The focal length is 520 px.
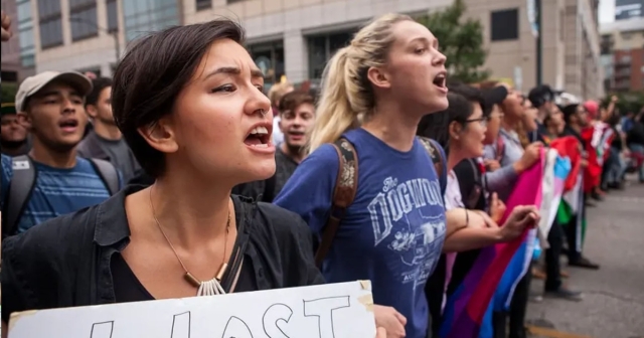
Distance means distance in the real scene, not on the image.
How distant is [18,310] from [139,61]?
0.62 m

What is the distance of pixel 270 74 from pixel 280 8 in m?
4.69

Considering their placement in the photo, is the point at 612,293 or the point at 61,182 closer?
the point at 61,182

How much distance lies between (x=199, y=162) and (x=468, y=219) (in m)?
1.68

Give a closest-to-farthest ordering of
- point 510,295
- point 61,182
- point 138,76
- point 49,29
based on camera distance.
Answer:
point 138,76
point 61,182
point 510,295
point 49,29

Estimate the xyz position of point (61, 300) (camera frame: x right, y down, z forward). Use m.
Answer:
(-0.58, 0.29, 1.15)

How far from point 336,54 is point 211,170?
144cm

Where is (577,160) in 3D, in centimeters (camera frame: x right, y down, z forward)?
(230, -8, 467)

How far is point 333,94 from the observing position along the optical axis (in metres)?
2.42

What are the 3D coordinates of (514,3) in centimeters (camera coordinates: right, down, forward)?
(970, -833, 2602)

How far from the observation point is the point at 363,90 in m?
2.28

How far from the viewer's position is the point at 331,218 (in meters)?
1.96

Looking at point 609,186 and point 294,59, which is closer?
point 609,186

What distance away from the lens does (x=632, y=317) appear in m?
4.54

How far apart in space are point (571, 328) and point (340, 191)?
341 centimetres

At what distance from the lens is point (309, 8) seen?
29.7m

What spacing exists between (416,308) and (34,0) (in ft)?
70.2

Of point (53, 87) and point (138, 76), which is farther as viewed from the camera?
point (53, 87)

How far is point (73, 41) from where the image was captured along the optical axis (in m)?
37.0

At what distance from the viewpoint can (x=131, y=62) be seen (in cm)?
121

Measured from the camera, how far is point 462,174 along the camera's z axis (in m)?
3.09

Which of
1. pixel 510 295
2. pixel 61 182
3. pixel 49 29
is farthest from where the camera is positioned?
pixel 49 29

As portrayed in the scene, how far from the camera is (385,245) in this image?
6.34 feet
